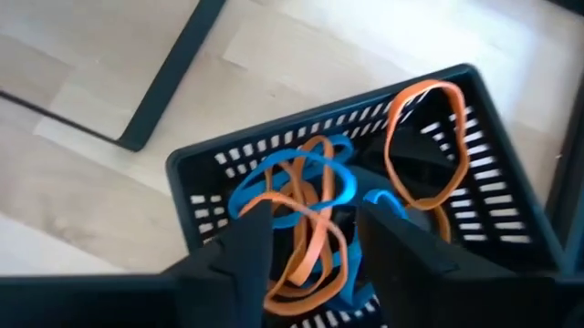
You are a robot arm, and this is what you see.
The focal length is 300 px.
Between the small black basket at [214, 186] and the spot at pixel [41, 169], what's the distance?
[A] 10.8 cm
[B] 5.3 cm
A
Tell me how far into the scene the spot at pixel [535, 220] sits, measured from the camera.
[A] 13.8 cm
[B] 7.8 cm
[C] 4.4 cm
A
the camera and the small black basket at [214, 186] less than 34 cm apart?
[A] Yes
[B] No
A
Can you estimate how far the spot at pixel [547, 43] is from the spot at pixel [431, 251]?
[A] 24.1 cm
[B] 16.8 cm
A
